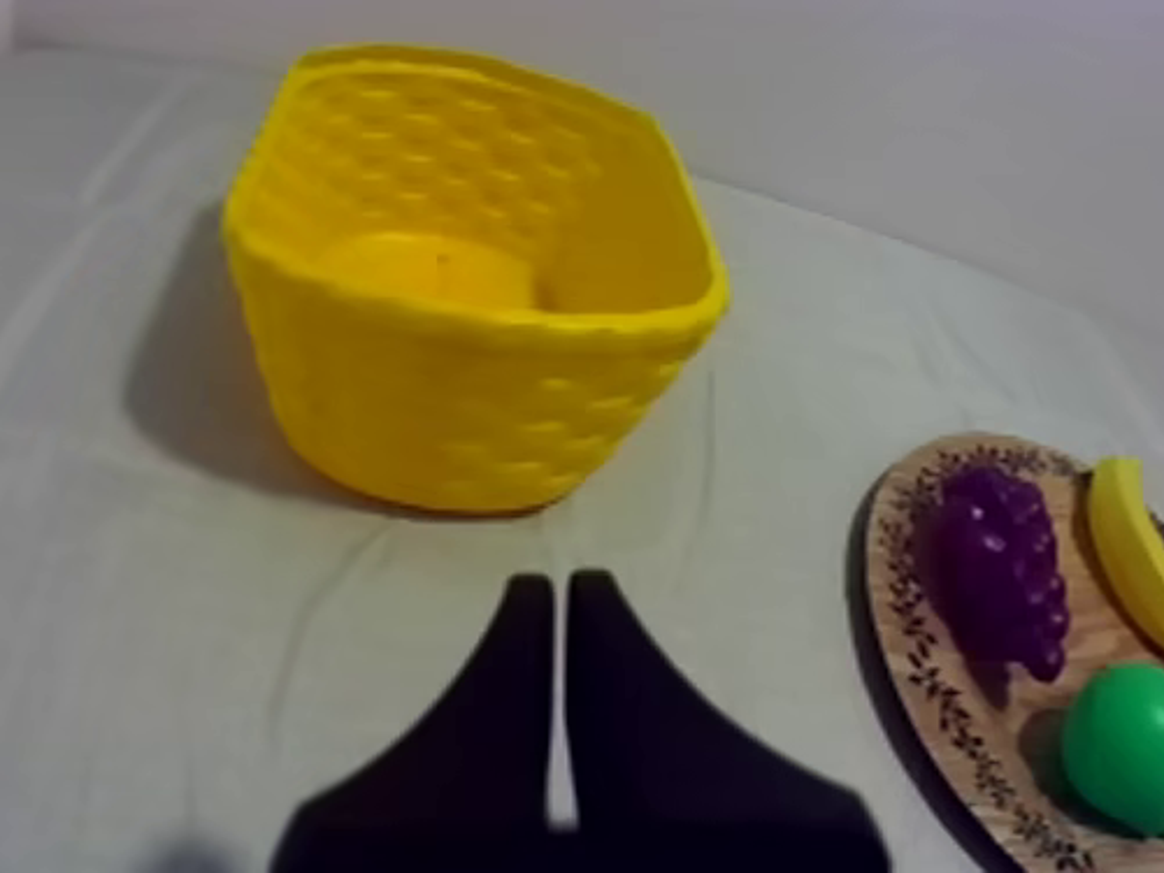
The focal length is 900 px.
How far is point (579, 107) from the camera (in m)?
0.46
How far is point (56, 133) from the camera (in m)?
0.52
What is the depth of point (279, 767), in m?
0.28
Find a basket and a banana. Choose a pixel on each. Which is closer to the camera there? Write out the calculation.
Basket: pixel (475, 265), depth ≈ 50.3 cm
Banana: pixel (1137, 558), depth ≈ 43.8 cm
Depths: 43.8 < 50.3
Answer: banana
